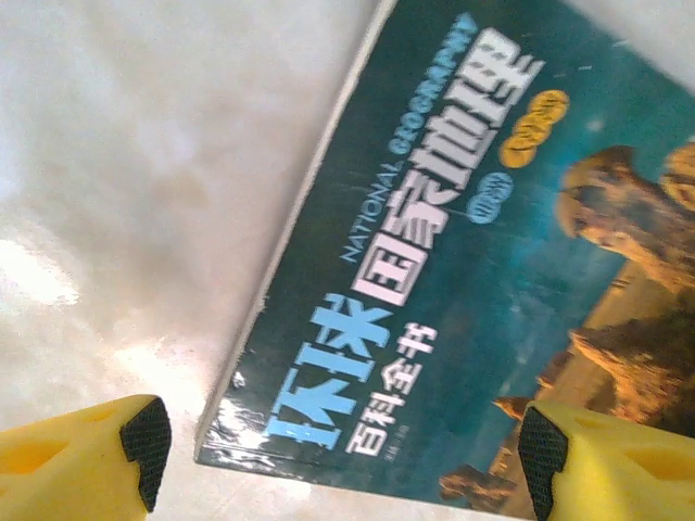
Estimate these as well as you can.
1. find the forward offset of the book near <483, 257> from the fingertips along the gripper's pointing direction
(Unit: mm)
53
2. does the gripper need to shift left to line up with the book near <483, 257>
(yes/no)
no
